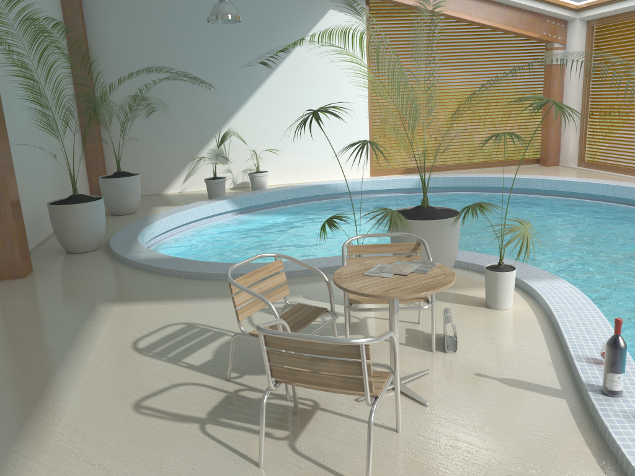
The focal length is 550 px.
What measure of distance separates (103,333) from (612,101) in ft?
35.8

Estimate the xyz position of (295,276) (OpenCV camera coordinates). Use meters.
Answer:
(-0.22, 0.38, 5.51)

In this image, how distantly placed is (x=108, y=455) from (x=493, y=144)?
669 inches

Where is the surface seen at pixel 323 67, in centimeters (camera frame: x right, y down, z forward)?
(12, -347, 1121)

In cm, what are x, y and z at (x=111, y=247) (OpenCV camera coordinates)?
(-254, 12, 678)

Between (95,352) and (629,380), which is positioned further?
(95,352)

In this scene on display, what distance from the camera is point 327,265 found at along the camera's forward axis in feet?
18.4

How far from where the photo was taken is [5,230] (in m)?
5.82

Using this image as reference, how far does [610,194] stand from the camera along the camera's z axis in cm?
935

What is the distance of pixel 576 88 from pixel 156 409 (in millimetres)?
11361

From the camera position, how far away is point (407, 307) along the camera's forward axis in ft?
12.0

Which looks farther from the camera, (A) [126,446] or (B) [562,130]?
(B) [562,130]

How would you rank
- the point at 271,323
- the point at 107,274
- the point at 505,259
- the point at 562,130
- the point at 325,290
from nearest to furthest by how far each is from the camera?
the point at 271,323, the point at 325,290, the point at 505,259, the point at 107,274, the point at 562,130

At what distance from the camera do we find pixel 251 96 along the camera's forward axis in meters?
11.1

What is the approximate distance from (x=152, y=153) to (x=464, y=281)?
776cm

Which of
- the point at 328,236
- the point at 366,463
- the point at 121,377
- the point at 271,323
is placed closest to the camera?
the point at 366,463

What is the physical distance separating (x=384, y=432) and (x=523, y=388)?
947mm

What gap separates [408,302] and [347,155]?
827cm

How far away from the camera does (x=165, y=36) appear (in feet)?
34.6

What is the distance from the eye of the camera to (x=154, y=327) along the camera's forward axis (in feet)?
14.6

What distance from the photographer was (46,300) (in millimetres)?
5219

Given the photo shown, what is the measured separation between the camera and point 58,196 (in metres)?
8.55
